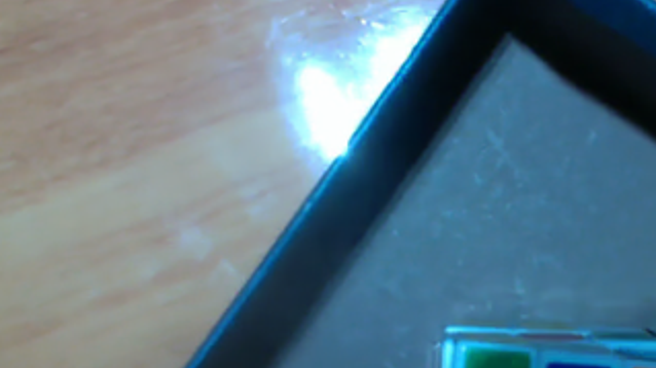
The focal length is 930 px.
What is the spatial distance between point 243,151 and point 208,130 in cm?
1.2

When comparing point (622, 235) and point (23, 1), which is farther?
point (23, 1)

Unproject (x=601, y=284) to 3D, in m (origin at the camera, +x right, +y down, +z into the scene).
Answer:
(0.077, 0.028, 0.257)

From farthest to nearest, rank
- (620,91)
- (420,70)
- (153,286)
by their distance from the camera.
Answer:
(153,286)
(620,91)
(420,70)

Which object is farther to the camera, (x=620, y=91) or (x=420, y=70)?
(x=620, y=91)

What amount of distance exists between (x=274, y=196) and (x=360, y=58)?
4.7 centimetres

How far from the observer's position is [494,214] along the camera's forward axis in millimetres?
262

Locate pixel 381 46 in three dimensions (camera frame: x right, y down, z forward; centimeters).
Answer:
(1.6, -4.0, 27.2)

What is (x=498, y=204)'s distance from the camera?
0.858 feet

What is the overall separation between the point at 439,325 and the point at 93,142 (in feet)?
0.37

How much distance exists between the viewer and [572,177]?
0.26 m

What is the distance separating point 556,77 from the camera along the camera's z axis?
260 millimetres

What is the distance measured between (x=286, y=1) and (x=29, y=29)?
2.98 inches

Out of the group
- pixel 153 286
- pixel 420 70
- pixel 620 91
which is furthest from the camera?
pixel 153 286

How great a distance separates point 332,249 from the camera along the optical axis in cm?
25.7

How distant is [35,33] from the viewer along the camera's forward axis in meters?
0.29

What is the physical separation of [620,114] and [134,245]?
0.14 meters

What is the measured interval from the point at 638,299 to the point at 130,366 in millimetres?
148

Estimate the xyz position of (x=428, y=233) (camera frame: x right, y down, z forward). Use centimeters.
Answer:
(2.9, 1.4, 26.4)

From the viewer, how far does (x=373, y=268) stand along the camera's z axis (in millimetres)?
265

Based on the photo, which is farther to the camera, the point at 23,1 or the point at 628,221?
the point at 23,1

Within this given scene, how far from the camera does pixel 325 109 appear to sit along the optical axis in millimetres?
274

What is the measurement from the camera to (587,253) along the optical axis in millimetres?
258
